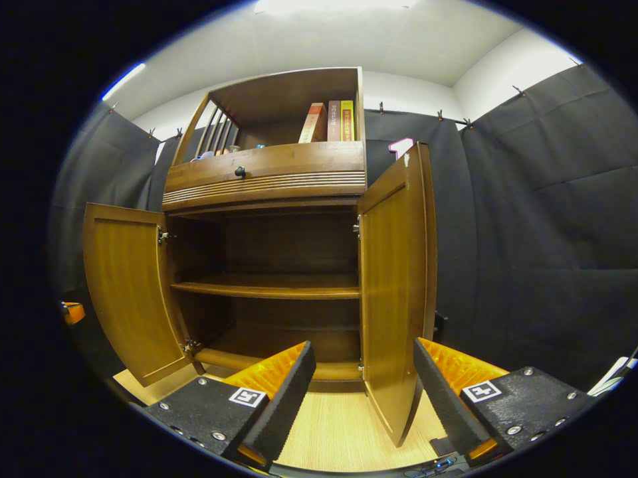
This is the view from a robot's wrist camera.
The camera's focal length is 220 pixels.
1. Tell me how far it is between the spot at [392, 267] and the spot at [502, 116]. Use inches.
That's roughly 47.3 in.
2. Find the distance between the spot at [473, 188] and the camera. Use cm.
Close to 93.2 cm.
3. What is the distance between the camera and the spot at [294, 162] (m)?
Somewhere near 0.474 m.
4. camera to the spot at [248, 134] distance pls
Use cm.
Approximately 91.9 cm.
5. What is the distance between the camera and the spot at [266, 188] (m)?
Somewhere near 0.476 m.
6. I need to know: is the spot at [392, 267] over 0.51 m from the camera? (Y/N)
N.
